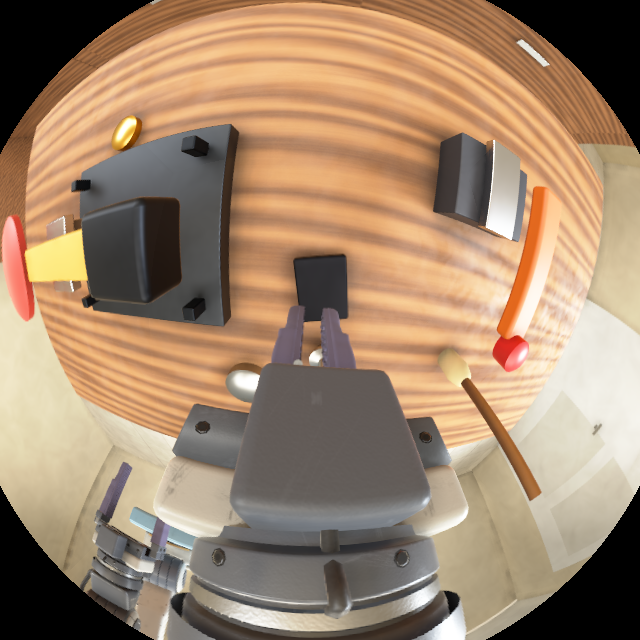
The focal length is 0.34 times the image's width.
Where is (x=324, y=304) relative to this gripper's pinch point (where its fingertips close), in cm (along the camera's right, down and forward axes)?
(1.1, -1.6, 8.9)

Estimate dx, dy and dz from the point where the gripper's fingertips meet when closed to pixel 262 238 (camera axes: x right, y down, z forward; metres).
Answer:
(-0.061, -0.092, 0.064)

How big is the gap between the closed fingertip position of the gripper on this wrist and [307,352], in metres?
0.145

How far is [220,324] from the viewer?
0.819 feet

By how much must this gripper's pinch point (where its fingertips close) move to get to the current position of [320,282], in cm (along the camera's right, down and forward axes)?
(0.6, -4.0, 7.7)

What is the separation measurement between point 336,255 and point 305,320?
8.7cm

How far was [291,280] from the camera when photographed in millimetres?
257

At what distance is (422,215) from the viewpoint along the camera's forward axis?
8.76 inches

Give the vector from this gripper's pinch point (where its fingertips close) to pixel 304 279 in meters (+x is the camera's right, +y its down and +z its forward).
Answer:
(-0.012, -0.043, 0.074)

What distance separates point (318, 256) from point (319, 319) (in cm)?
7.7

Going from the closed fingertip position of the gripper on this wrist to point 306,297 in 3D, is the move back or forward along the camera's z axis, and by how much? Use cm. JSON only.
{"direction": "forward", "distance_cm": 8.4}

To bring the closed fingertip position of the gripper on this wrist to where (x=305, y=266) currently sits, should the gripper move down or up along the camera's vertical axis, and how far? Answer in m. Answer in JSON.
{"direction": "up", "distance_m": 0.057}

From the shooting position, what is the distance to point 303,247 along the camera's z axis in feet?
0.787

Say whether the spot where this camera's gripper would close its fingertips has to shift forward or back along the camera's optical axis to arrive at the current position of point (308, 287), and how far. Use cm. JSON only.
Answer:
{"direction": "forward", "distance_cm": 7.9}

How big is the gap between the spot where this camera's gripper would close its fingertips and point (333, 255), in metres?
0.097

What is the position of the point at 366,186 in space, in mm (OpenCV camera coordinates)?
(52, -150, 209)

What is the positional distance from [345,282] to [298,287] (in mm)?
54

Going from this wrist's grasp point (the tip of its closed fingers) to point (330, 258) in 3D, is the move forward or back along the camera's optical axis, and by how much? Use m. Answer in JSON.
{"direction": "forward", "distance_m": 0.064}

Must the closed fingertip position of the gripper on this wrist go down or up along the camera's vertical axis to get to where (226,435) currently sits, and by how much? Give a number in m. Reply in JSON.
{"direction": "down", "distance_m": 0.035}

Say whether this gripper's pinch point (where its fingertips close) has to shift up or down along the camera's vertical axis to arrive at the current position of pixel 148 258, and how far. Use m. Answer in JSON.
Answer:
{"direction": "up", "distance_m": 0.024}
